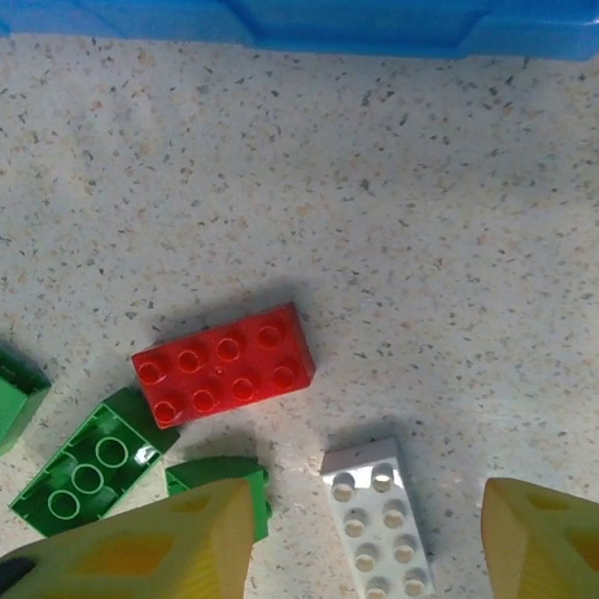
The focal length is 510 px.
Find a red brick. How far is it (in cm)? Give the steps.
Location: (222, 364)
Opposite edges: (144, 394), (307, 342)
Apparent span = √((307 − 144)² + (394 − 342)²) = 171 px
Actual span ≈ 6.5 cm
Distance = focal length × actual span ÷ apparent span = 510 × 6.5 ÷ 171 = 19.4 cm
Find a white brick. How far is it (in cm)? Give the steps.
Location: (377, 520)
Opposite edges: (339, 534), (414, 514)
Apparent span = √((414 − 339)² + (534 − 514)²) = 78 px
Actual span ≈ 3.1 cm
Distance = focal length × actual span ÷ apparent span = 510 × 3.1 ÷ 78 = 20.3 cm
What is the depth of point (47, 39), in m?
0.192
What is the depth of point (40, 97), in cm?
19.6
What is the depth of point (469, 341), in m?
0.208
